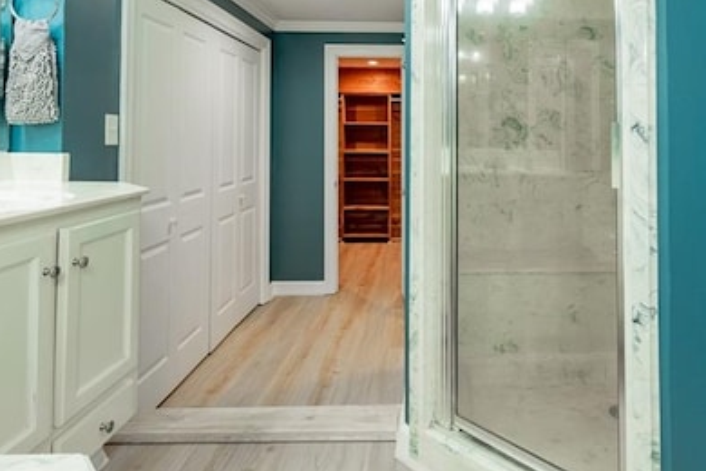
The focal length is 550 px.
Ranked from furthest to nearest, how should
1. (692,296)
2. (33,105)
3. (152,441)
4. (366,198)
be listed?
(366,198) → (152,441) → (33,105) → (692,296)

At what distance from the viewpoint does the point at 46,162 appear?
197cm

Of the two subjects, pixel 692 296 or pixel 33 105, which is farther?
pixel 33 105

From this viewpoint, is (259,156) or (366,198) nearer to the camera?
(259,156)

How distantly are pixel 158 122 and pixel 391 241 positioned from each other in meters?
4.86

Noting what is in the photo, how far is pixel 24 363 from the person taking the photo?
4.31 ft

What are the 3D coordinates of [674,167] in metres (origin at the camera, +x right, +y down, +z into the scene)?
(0.76, -0.16, 1.31)

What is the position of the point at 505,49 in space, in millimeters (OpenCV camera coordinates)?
(600, -732, 2122)

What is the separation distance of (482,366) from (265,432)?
90 cm

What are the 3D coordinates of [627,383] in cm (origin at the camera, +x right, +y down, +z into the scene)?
(70, 37, 144)

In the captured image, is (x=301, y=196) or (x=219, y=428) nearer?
(x=219, y=428)

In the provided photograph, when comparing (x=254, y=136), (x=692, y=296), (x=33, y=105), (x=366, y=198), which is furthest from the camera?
(x=366, y=198)

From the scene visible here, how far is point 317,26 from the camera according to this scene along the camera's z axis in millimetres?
4334

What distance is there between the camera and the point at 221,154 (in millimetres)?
3457

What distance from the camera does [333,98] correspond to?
14.5ft

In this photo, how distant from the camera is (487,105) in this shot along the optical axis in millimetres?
2105

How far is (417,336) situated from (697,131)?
1075 millimetres

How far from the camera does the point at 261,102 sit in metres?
4.22

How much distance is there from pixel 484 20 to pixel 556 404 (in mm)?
1453

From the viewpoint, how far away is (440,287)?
194 centimetres

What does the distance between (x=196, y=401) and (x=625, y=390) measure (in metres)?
1.90

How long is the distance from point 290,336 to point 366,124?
4315 mm

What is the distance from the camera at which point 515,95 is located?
2169 millimetres
